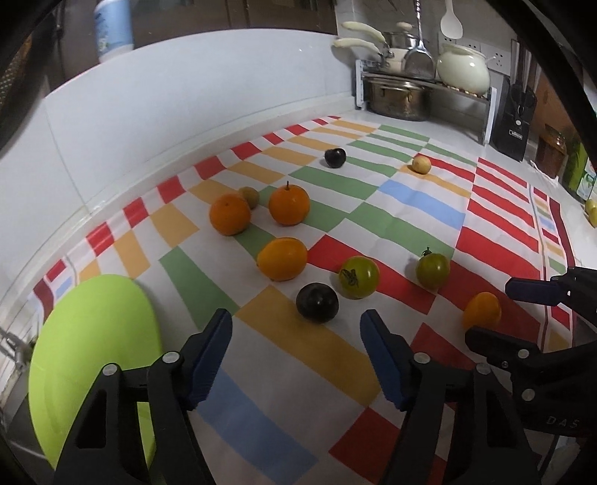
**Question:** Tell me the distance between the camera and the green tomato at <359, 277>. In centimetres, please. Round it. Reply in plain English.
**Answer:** In camera coordinates, the green tomato at <359, 277> has a depth of 15 cm.

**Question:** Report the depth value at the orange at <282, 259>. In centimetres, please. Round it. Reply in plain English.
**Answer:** The picture puts the orange at <282, 259> at a depth of 16 cm.

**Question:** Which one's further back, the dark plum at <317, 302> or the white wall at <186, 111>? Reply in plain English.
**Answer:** Comparing how far the dark plum at <317, 302> and the white wall at <186, 111> are from the camera, the farther is the white wall.

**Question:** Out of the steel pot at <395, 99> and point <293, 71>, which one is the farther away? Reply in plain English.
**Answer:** Of the steel pot at <395, 99> and point <293, 71>, the one farther from the camera is the steel pot at <395, 99>.

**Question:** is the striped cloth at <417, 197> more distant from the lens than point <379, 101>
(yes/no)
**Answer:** no

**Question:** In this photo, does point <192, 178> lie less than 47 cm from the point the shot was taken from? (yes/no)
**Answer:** yes

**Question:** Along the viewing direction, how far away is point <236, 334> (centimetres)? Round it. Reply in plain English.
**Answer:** In this image, the depth of point <236, 334> is roughly 15 cm.

